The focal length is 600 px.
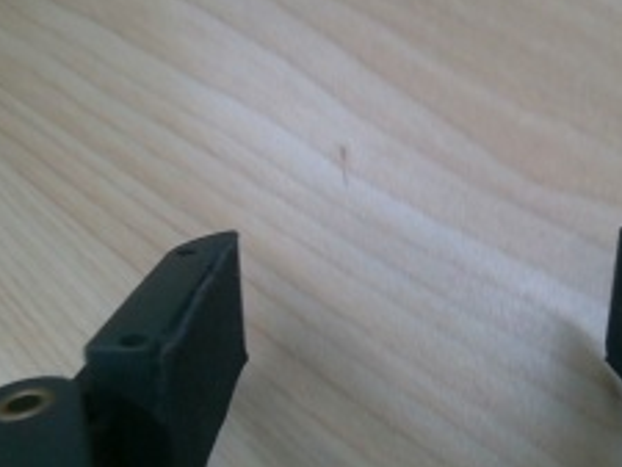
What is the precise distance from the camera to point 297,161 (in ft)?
0.445

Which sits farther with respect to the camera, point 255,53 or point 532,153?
point 255,53

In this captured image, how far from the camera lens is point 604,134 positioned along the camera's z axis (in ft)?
0.428

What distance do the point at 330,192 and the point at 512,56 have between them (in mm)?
59

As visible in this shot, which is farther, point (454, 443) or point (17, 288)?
point (17, 288)

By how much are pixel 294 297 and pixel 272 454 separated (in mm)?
30

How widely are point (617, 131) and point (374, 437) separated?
0.088m

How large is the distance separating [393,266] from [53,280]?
0.226 ft

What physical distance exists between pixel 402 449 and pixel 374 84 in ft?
0.277

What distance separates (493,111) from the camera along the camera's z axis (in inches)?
5.39

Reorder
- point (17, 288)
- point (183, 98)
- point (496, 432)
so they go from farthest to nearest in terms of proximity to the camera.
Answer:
point (183, 98), point (17, 288), point (496, 432)

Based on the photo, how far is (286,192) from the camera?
13.2 centimetres

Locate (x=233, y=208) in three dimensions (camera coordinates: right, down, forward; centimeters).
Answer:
(-1.6, -0.5, 13.1)

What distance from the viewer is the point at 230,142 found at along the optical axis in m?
0.140

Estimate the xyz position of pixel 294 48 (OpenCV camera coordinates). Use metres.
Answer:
(-0.004, -0.047, 0.153)

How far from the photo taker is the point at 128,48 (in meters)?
0.159

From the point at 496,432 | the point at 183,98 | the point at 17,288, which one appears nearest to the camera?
the point at 496,432

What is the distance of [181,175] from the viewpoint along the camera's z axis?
0.450 ft

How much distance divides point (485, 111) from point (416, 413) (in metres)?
0.072

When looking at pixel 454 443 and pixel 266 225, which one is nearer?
pixel 454 443

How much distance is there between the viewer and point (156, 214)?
0.435 feet

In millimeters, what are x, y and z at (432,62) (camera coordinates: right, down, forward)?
(30, -43, 146)

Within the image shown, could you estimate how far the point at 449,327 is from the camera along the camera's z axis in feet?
0.370
